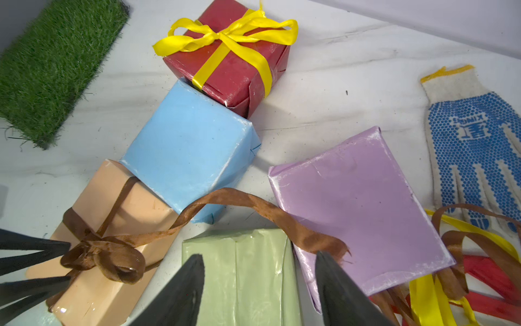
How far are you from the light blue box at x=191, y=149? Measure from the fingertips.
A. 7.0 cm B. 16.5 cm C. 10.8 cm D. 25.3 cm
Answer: B
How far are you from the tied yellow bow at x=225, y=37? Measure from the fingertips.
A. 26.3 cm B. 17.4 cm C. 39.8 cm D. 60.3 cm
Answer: A
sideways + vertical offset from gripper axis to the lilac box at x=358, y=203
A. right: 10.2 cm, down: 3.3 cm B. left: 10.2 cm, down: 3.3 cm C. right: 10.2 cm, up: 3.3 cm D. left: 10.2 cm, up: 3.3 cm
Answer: A
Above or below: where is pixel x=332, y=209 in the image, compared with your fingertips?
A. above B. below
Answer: A
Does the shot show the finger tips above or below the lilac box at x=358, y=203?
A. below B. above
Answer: A
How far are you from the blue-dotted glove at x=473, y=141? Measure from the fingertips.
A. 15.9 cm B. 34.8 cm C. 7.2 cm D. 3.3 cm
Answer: B
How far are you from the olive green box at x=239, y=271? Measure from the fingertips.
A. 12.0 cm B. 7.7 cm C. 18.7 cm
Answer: A
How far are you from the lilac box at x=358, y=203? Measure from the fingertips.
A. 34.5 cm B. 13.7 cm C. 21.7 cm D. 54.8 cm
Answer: B
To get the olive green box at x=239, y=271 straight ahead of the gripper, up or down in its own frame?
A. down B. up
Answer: A
